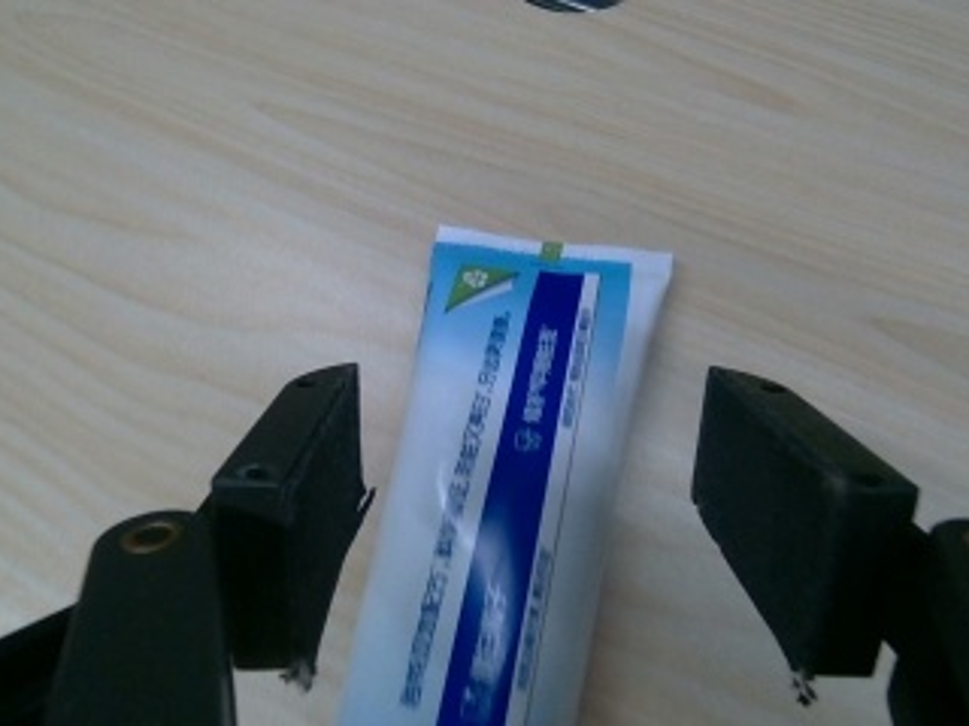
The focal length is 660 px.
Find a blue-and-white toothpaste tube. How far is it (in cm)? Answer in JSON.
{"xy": [476, 612], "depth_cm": 11.4}
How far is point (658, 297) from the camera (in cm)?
15.2
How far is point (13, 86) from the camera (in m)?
0.206
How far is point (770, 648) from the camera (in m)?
0.131
